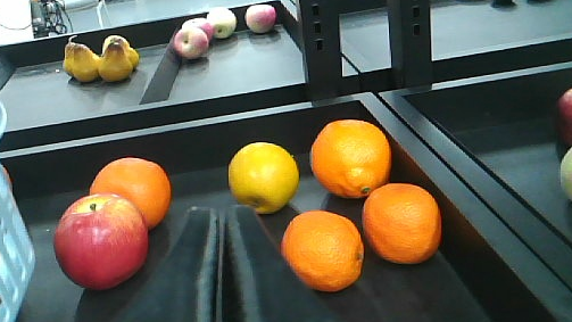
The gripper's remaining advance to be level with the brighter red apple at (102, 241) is 35.0 cm.
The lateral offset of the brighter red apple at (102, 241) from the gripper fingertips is 10.5 cm to the left.
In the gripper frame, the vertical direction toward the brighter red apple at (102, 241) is down.
